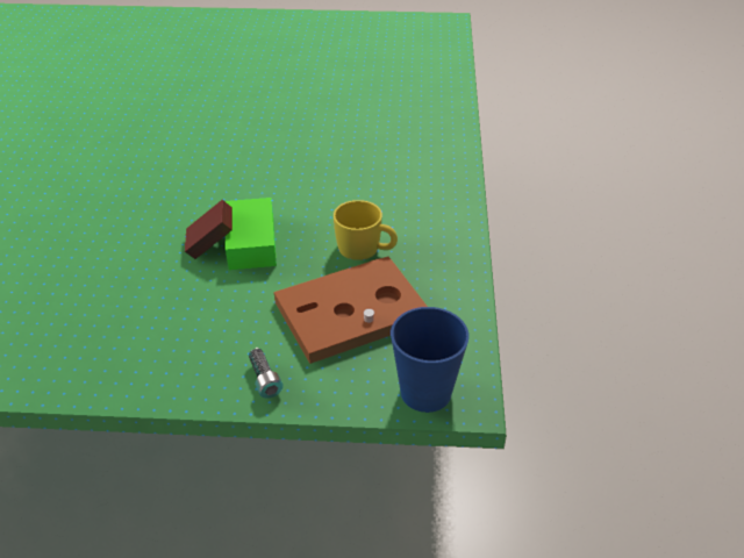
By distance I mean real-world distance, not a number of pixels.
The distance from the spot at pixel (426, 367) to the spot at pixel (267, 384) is 20.0 cm.
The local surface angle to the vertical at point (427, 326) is 8 deg.
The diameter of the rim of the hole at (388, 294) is 3.6 cm.
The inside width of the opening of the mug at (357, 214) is 6.6 cm.
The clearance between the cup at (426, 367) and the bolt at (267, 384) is 14.1 cm.
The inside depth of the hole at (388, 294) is 1.2 cm.
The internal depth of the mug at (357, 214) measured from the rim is 5.7 cm.
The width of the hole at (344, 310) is 2.8 cm.
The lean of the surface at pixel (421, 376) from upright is 8 deg.
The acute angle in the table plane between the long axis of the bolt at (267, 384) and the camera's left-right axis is 67 deg.
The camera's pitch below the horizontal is 42 deg.
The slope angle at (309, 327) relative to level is 0 deg.
